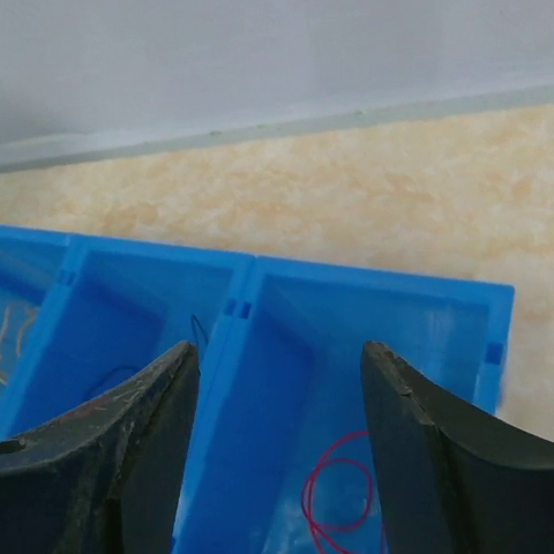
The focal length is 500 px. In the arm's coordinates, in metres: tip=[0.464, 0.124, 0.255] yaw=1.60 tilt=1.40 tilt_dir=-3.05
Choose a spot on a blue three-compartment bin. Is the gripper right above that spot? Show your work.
Blue three-compartment bin: at (54, 308)
Spot straight below the gripper: (408, 468)
Error right in the image ≈ -0.225 m
Error up in the image ≈ 0.106 m
Image right, in the arm's axes = (cos(yaw), sin(yaw)) = (cos(1.60), sin(1.60)) = (-0.029, 1.000)
Image up, in the arm's axes = (-sin(yaw), cos(yaw)) = (-1.000, -0.029)
Move = error right × image right + error up × image up = -0.225 × (-0.029, 1.000) + 0.106 × (-1.000, -0.029) = (-0.099, -0.228) m
Target = tip + move = (0.464, 0.124) + (-0.099, -0.228) = (0.365, -0.104) m
Length of the move = √((-0.099)² + (-0.228)²) = 0.249 m
Lined up (within 0.02 m)? 0.249 ≥ 0.02, so no
